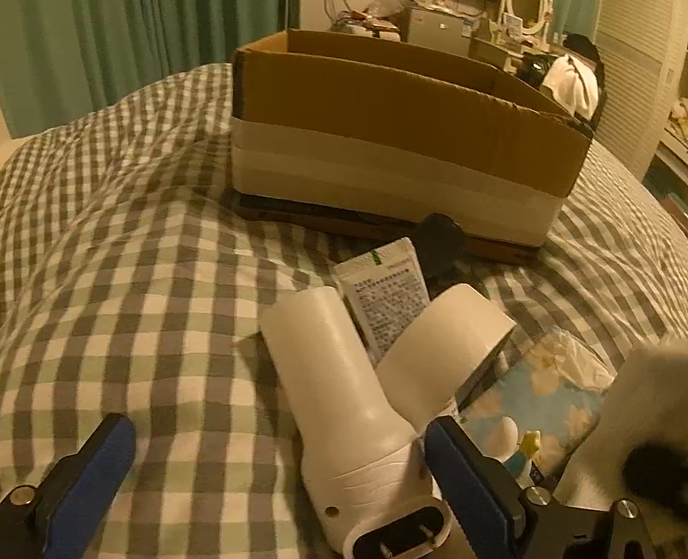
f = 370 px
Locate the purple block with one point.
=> Not in the image
Depth estimate for pixel (353, 360), please. (in millimetres) A rough figure will do. Spell it out.
=> One hundred twenty-four millimetres
Compare the depth of the floral tissue pack and pixel (361, 555); which is closer to the camera?
=> Pixel (361, 555)
Between pixel (470, 80) and pixel (406, 37), which is further from where the shot was taken?
=> Pixel (406, 37)
Estimate depth: the white tape roll. (in millimetres) A rough figure will do. Spell it out.
=> One hundred thirty millimetres
What depth does the camera see the open cardboard box located at (389, 139) at? (in millimetres) A rough figure will do. Spell it out.
=> One hundred ninety-four millimetres
